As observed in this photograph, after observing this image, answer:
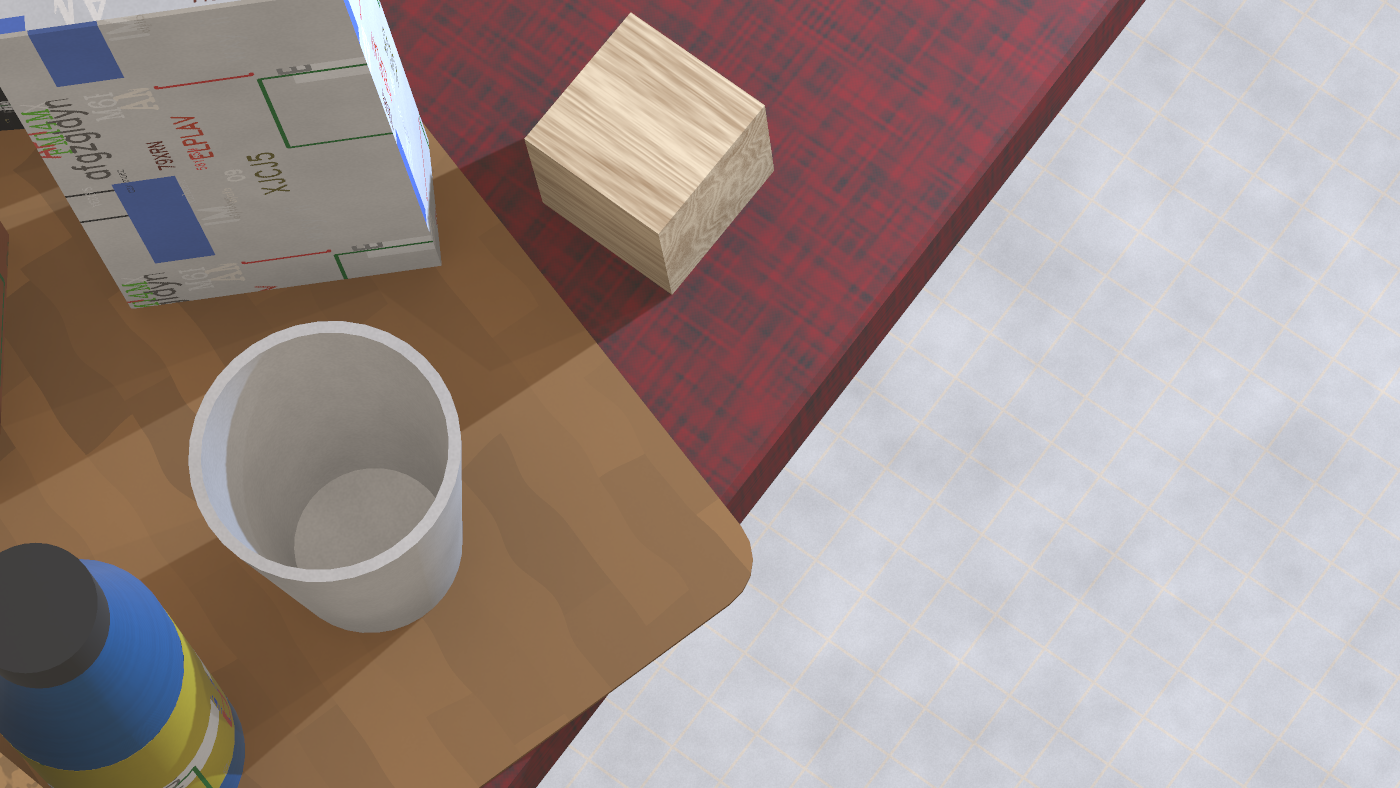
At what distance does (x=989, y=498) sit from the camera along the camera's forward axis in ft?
6.412

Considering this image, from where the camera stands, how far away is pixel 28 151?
107.5cm

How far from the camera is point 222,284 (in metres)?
1.049

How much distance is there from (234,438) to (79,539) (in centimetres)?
7.9

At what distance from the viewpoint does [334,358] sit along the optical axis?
38.55 inches

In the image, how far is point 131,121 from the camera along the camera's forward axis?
37.25 inches

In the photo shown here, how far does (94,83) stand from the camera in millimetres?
924

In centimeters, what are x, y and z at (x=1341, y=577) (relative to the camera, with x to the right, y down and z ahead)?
(30.7, 8.8, 192.9)

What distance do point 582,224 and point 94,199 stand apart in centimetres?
13.5

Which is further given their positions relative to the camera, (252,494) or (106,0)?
(252,494)

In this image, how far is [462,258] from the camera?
1056 millimetres

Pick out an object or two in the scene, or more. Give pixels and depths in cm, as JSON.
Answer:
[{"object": "block", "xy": [651, 152], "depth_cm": 101.6}]

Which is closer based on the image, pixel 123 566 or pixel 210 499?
pixel 210 499

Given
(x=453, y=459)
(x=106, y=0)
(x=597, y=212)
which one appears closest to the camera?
(x=106, y=0)

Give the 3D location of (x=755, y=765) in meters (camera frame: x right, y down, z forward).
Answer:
(0.026, 0.177, 1.919)

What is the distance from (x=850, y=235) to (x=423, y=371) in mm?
143

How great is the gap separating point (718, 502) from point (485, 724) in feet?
0.269

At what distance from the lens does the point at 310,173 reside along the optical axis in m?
0.988
